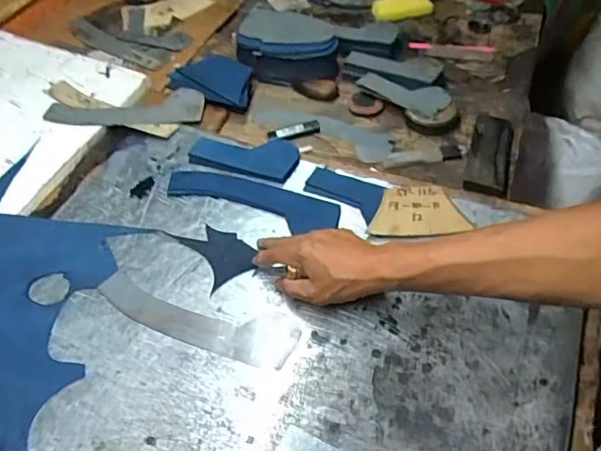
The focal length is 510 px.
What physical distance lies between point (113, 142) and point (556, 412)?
63.7 cm

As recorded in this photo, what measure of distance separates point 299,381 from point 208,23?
0.72 metres

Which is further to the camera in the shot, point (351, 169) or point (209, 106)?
point (209, 106)

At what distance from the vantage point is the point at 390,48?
2.935 ft

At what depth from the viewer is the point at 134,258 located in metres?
0.61

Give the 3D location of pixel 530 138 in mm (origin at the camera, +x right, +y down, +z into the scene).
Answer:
(441, -167, 978)

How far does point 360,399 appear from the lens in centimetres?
49.4

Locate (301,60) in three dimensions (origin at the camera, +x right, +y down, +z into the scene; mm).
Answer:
(2, -259, 797)

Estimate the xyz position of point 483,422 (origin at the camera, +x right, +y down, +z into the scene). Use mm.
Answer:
(170, 184, 474)

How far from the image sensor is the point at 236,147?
27.79 inches

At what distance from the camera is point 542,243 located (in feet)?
1.34

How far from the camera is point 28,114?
745 millimetres

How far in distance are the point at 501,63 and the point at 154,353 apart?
76.0 centimetres

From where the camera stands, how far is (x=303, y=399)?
49.6 cm

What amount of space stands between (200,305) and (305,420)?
0.562 ft

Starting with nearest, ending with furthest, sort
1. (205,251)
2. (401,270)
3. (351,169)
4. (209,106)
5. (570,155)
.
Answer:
(401,270) → (205,251) → (351,169) → (209,106) → (570,155)

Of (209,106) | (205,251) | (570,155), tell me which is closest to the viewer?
(205,251)

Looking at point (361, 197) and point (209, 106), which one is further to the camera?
point (209, 106)

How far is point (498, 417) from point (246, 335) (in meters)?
0.26

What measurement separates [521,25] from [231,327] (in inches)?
32.33

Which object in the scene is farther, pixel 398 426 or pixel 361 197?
pixel 361 197

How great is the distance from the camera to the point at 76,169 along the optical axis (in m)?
0.71

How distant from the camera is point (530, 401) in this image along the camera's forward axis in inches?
18.95
